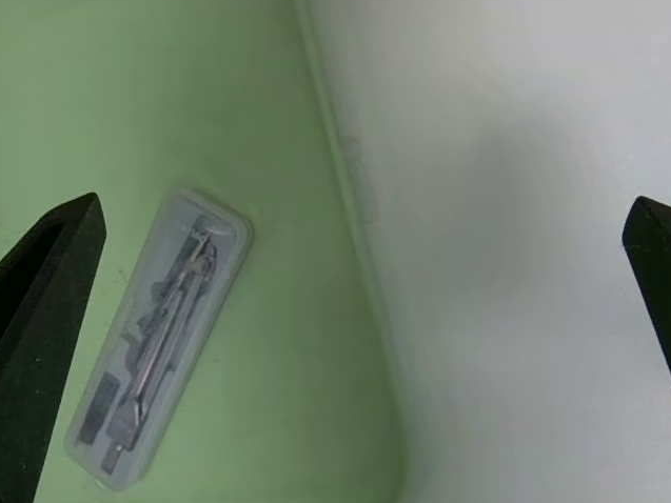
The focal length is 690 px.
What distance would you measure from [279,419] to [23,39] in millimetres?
194

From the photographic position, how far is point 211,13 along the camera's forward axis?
256mm

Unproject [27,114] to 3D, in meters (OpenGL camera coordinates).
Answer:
(-0.133, 0.059, -0.289)

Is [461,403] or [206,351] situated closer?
[461,403]

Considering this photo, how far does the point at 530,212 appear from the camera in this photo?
22.6 cm

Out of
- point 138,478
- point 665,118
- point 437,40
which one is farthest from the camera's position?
point 138,478

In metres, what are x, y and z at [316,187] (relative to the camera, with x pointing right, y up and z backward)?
(-0.007, 0.023, -0.248)

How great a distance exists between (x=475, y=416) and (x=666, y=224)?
147 mm

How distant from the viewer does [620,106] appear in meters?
0.215

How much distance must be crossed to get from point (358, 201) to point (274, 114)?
0.148 feet

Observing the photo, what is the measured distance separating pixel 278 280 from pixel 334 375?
0.133ft

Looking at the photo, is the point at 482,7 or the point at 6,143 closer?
the point at 482,7

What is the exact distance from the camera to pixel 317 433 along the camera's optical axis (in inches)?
10.09

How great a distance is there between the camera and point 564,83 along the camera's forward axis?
220mm

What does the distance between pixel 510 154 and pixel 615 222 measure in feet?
0.128

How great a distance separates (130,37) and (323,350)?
14.6 centimetres

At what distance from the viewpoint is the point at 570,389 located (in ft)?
0.745

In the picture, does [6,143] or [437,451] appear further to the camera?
[6,143]

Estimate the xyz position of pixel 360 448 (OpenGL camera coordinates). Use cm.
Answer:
(0.9, -7.2, -25.1)

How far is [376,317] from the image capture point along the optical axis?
243 millimetres

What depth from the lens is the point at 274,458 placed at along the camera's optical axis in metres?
0.263

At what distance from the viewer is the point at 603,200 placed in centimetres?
21.9

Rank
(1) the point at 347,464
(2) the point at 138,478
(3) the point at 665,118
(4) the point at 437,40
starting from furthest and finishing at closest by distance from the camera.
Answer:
(2) the point at 138,478 → (1) the point at 347,464 → (4) the point at 437,40 → (3) the point at 665,118
